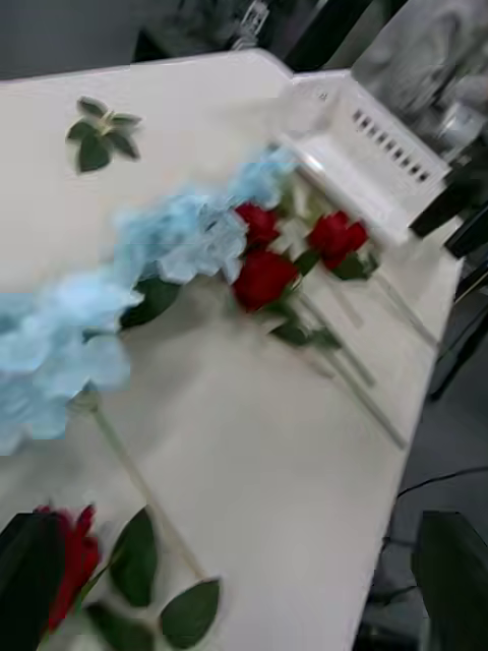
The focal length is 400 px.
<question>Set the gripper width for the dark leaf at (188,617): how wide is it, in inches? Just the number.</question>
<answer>1.2</answer>
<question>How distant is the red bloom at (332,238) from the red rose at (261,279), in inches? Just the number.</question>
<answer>7.8</answer>
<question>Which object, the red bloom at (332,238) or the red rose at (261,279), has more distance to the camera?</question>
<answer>red bloom</answer>
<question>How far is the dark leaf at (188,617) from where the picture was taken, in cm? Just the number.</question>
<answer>27.7</answer>
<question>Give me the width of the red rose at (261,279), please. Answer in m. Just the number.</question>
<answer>0.077</answer>
